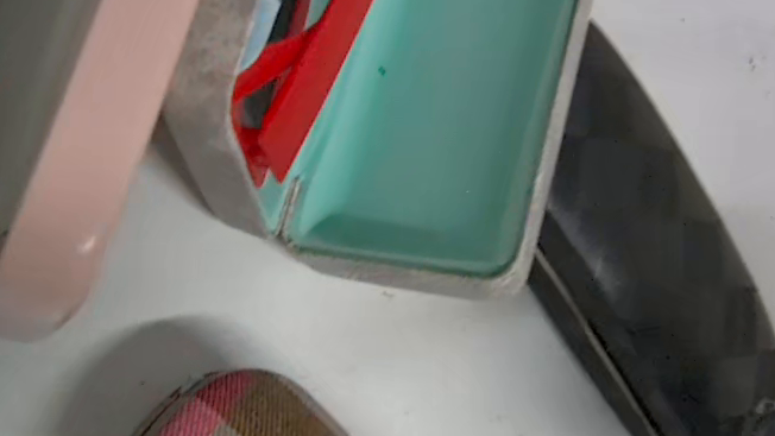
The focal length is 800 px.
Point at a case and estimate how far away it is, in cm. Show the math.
Position in the image: (647, 294)
Opposite edges: (546, 310), (714, 210)
Apparent size = sqrt((714 - 546)**2 + (310 - 210)**2) = 196 px
Actual size ~ 6.1 cm
Depth = focal length * actual size / apparent size = 800 * 6.1 / 196 = 24.9 cm
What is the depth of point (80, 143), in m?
0.13
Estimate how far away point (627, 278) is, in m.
0.25
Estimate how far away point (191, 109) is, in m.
0.16
